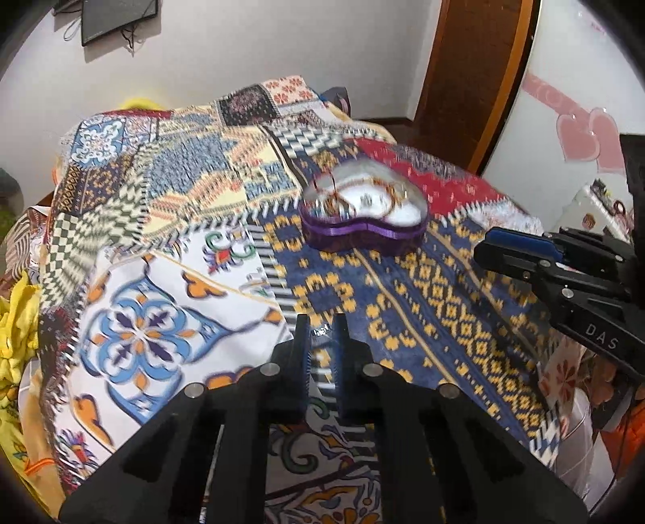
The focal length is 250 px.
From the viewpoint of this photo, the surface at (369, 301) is 16.5 centimeters away.
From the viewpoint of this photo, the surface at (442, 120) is 159.4 centimeters away.
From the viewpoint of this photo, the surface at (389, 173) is 21.3 centimeters away.
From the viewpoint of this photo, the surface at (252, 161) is 26.3 centimeters away.
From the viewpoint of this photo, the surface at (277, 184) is 24.5 centimeters away.
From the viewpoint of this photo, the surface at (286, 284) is 17.5 centimeters away.
